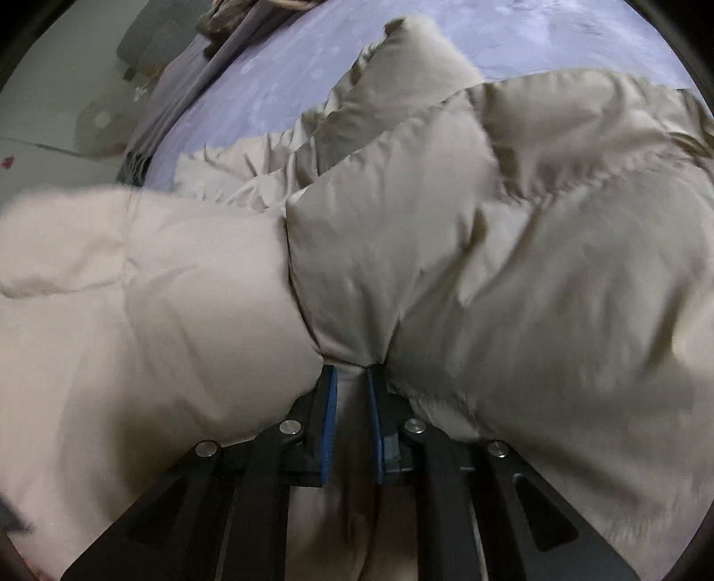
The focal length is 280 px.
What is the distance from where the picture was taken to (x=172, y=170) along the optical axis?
0.372 meters

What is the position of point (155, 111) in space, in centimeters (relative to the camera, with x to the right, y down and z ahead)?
(-70.6, -69.6, 60.0)

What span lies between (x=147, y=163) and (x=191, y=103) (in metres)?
0.238

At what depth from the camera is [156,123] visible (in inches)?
20.19

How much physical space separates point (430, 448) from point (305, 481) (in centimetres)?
3.1

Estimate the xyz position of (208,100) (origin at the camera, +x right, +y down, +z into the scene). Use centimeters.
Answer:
(-27.7, -39.5, 36.4)

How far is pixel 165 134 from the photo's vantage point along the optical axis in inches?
19.28

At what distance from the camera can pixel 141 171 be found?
52.0 centimetres

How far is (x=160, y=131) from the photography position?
1.623 ft

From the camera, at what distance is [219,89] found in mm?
347

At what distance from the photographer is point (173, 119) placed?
45.8cm

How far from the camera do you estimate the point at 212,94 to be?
0.363m

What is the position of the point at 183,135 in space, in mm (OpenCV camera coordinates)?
(-332, -334, 389)

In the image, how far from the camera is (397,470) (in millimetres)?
56
